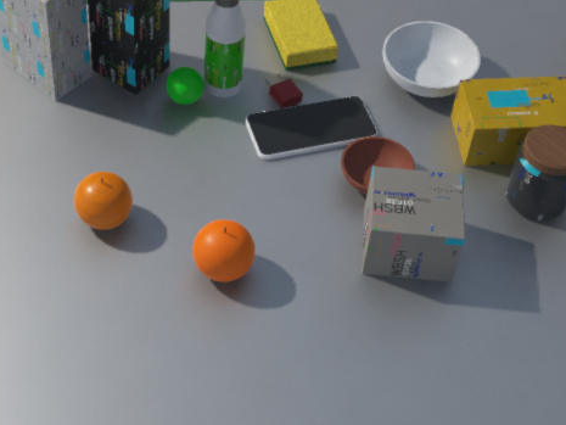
Q: how far is it pixel column 214, row 258 to the phone located at column 309, row 127
(Unit: centimeters) Answer in JSON.
A: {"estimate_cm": 27}
Q: what is distance of the phone located at column 309, row 127 to the camera
(Unit: centimeters) Answer in JSON.
A: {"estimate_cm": 152}
Q: Between the box located at column 41, row 18 and the bottle located at column 224, row 43, how far is it? (Unit: centimeters) Answer in JSON.
A: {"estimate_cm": 22}
Q: Depth reading at the jar located at column 545, row 172? (Unit: centimeters) Answer in JSON.
A: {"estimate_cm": 140}
Q: Measure the straight-line distance from pixel column 424, row 225 to the jar located at column 545, row 172. (Unit: centimeters) Answer in JSON.
A: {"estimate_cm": 17}
